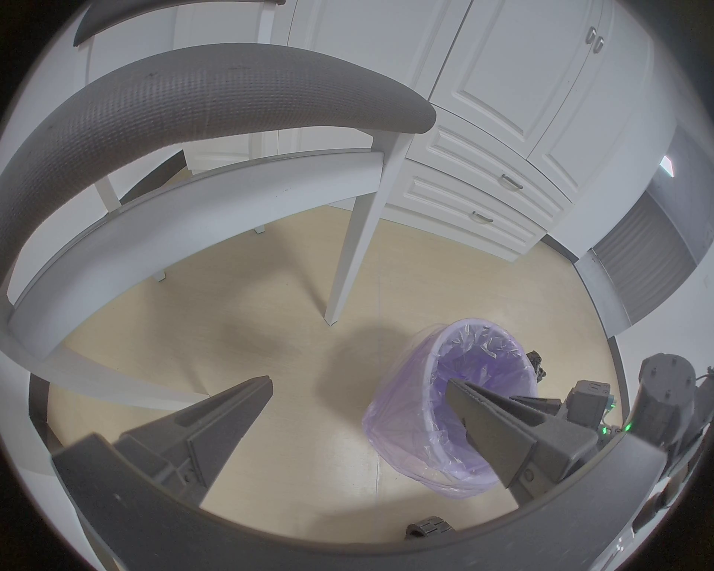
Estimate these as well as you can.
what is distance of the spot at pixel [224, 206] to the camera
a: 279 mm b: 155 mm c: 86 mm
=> c: 86 mm
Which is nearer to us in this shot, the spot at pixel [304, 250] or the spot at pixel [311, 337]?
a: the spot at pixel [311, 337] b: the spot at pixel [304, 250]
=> a: the spot at pixel [311, 337]
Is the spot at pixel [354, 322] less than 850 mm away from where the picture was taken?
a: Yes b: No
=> a: Yes
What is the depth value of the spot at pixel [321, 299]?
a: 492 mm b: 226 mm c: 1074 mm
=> a: 492 mm
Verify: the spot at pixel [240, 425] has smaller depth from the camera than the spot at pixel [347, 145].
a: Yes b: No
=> a: Yes
